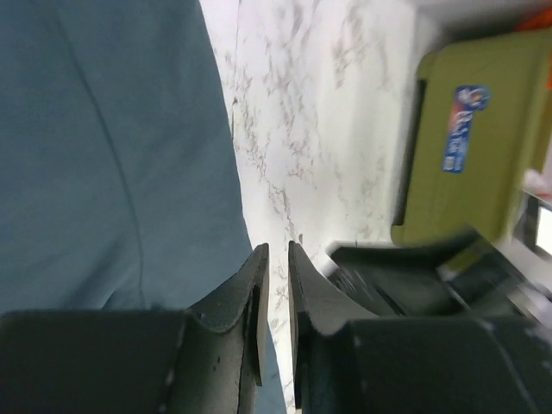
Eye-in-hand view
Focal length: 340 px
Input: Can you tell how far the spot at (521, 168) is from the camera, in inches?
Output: around 16.6 inches
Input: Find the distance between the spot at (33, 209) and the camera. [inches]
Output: around 8.4 inches
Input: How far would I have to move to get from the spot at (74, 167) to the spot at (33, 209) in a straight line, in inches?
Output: around 1.4 inches
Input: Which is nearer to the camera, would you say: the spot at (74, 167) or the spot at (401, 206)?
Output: the spot at (74, 167)
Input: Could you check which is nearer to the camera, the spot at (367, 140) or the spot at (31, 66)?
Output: the spot at (31, 66)
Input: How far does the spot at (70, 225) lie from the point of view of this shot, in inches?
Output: around 9.1 inches
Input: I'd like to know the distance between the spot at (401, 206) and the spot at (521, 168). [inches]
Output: around 7.7 inches
